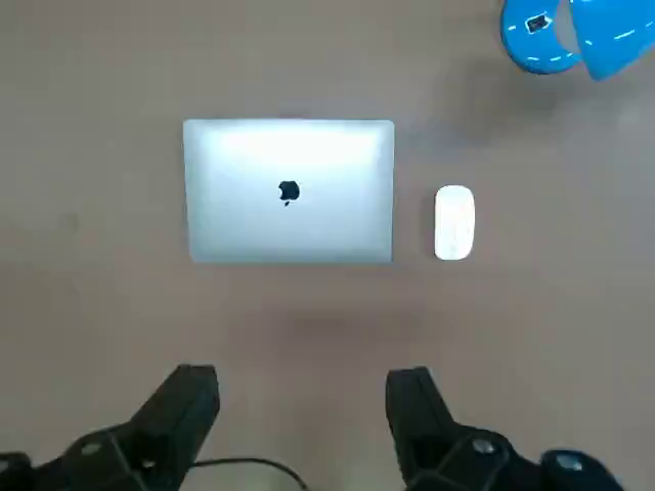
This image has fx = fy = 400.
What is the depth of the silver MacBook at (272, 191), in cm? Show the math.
True size ≈ 30.2 cm
Edges: (186, 191), (392, 191)
Size in pixels = 392 − 186 = 206 px
Depth = focal length × true size ÷ size in pixels = 400 × 30.2 ÷ 206 = 58.6 cm
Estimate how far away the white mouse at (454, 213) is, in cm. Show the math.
True size ≈ 11.2 cm
Edges: (454, 185), (454, 260)
Size in pixels = 260 − 185 = 75 px
Depth = focal length × true size ÷ size in pixels = 400 × 11.2 ÷ 75 = 59.7 cm
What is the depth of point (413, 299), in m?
0.62
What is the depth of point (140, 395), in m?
0.64
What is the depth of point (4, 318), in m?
0.61
